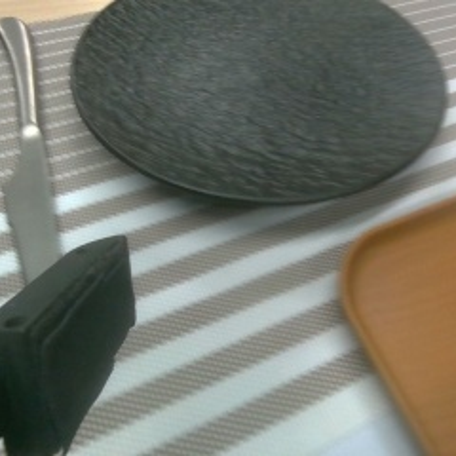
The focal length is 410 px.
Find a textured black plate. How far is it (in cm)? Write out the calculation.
Position in the image: (265, 99)
Endpoints: (76, 101), (443, 101)
Span in the image = 443 - 76 = 367 px
True span: about 19.2 cm
Depth = focal length * true span / span in the image = 410 * 19.2 / 367 = 21.4 cm
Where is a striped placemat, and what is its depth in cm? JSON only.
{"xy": [244, 379], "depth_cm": 15.7}
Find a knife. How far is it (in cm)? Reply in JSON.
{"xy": [27, 189], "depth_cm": 19.7}
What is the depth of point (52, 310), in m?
0.064
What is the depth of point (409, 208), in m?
0.210
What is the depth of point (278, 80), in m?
0.243
